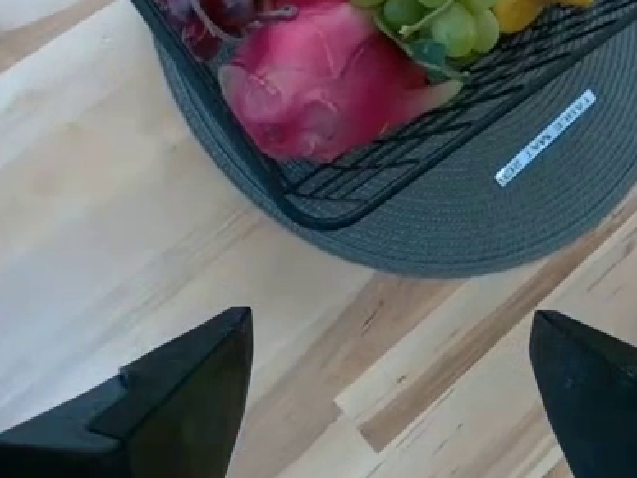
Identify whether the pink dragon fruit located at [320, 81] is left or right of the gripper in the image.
Pretty sure it's left.
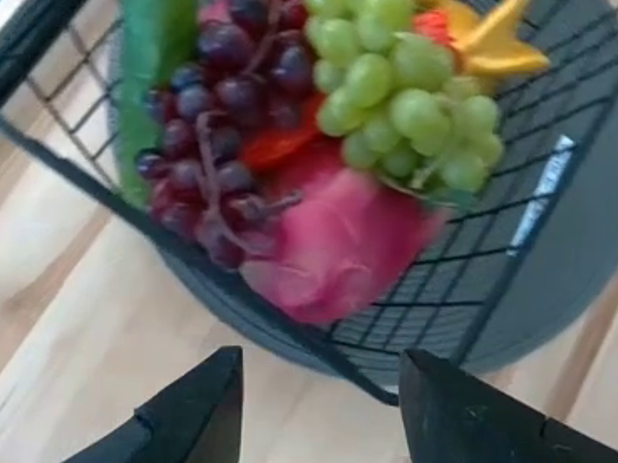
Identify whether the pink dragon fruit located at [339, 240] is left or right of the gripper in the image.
Pretty sure it's right.
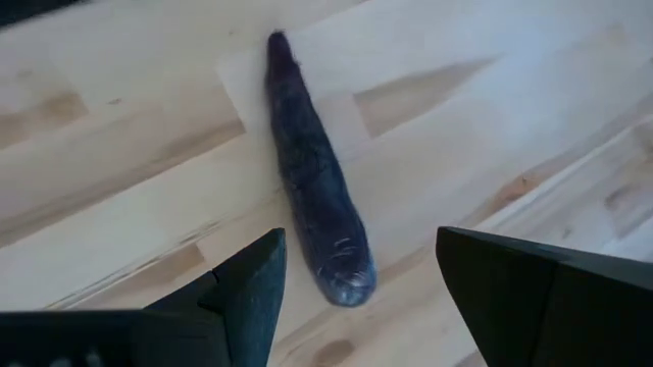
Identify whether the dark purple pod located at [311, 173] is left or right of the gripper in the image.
Pretty sure it's left.
